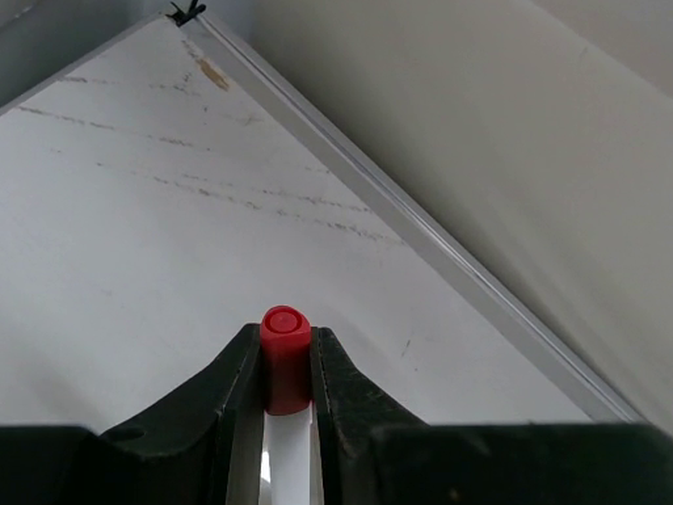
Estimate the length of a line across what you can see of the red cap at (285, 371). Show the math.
Real span: about 2.9 cm
Edge pixels: (285, 306), (285, 413)
Span in pixels = 413 - 306 = 107 px
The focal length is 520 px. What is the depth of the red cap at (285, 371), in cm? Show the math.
Depth = focal length * real span / span in pixels = 520 * 2.9 / 107 = 14.1 cm
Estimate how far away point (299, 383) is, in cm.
13.4
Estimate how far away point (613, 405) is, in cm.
42.6
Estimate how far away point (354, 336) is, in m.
0.352
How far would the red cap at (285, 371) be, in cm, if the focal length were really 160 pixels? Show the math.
Depth = focal length * real span / span in pixels = 160 * 2.9 / 107 = 4.3 cm
